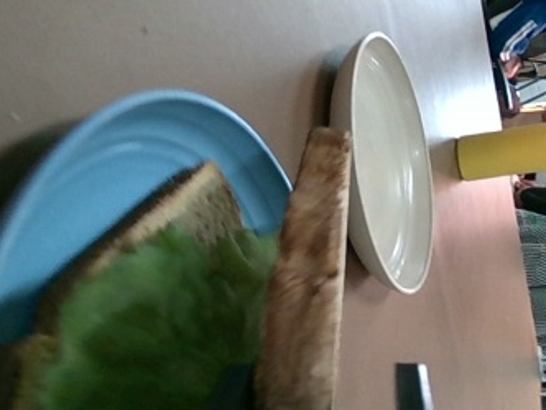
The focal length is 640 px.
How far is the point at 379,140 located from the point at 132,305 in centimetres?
34.9

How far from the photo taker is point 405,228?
1.732 feet

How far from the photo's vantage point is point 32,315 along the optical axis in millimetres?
193

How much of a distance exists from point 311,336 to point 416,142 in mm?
437

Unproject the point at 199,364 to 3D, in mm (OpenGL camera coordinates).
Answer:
(-22, -49, -204)

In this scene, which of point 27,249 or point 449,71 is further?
point 449,71

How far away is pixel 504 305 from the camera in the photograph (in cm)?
106.6

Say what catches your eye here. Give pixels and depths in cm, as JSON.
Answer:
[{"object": "lettuce", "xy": [148, 333], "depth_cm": 19.5}, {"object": "top slice", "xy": [305, 284], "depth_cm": 15.1}]

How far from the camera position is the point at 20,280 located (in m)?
0.19

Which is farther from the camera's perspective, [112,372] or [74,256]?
[74,256]

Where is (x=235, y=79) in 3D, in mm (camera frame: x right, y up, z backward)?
(-18, 64, -326)

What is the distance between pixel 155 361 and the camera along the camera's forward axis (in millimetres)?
194

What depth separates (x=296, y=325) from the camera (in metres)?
0.15

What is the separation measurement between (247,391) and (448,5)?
0.89 metres

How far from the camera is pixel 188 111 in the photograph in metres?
0.25

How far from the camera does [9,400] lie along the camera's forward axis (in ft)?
0.56

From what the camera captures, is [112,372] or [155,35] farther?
[155,35]
